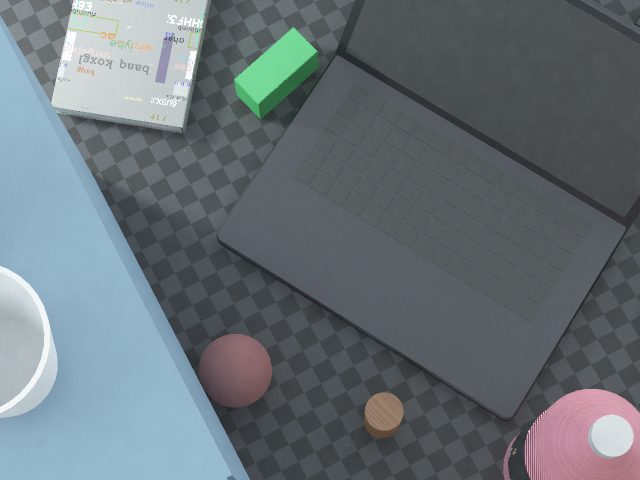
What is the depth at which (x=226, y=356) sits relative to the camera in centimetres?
134.2

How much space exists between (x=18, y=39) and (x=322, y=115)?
1.018 ft

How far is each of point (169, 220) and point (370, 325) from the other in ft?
0.714

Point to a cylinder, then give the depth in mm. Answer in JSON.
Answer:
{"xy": [383, 415], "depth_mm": 1329}

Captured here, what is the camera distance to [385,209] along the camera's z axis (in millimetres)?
1425

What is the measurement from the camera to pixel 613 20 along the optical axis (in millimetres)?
1284

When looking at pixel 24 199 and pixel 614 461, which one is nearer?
pixel 24 199

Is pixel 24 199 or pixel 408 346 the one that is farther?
pixel 408 346

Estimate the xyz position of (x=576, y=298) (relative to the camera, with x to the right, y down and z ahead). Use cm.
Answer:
(23.9, 5.5, 140.5)

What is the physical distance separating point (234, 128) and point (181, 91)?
2.45 inches

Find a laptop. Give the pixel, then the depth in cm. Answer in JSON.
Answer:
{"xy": [456, 183], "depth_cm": 143.0}

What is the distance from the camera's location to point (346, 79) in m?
1.456

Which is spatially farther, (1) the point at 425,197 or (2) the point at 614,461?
(1) the point at 425,197

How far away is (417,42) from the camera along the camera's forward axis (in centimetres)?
140.3

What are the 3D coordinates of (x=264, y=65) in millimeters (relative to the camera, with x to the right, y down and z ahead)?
(-52, -165, 1423)

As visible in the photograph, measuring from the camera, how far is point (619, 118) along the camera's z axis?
134.4 cm

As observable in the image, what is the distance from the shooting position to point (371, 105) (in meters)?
1.448

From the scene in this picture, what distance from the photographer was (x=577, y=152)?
1.392 metres
